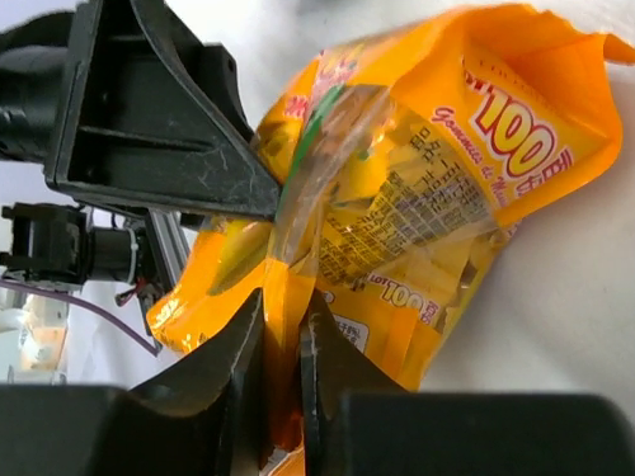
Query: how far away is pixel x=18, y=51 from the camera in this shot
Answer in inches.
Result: Approx. 8.9 in
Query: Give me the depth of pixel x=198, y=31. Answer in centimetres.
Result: Approx. 51.8 cm
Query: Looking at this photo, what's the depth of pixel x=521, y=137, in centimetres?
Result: Approx. 14.4 cm
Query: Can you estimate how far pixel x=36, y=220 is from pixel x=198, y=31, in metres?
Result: Approx. 0.256 m
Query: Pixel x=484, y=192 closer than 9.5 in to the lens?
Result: Yes
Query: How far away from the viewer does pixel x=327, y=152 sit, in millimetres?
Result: Approx. 139 mm
